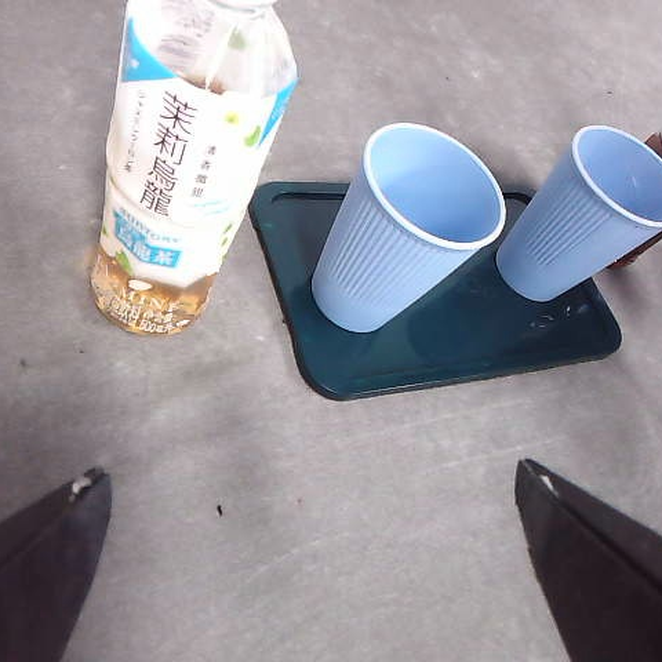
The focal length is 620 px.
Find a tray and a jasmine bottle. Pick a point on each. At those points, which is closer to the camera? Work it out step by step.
Tray: at (443, 331), depth ~ 42.3 cm
Jasmine bottle: at (189, 153), depth ~ 23.1 cm
Comparison: 23.1 < 42.3
Answer: jasmine bottle
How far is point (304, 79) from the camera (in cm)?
51.1
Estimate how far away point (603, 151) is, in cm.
43.1
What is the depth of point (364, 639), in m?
0.308
